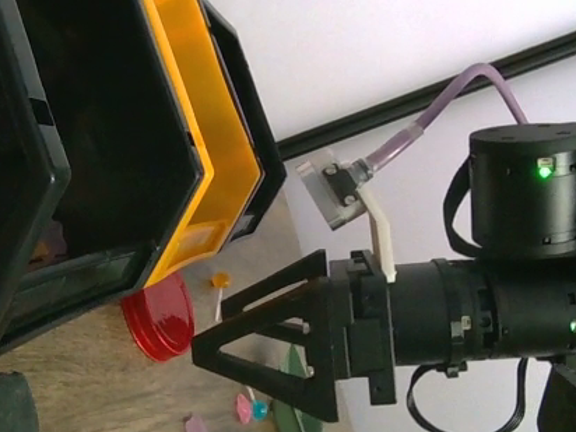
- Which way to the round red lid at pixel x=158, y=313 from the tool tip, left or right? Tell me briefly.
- I'm going with left.
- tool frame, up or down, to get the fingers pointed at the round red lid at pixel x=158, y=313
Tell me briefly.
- It's down in the gripper's frame.
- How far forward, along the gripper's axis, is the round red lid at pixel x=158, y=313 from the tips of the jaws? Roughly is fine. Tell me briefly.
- Roughly 0.18 meters ahead of the tips.
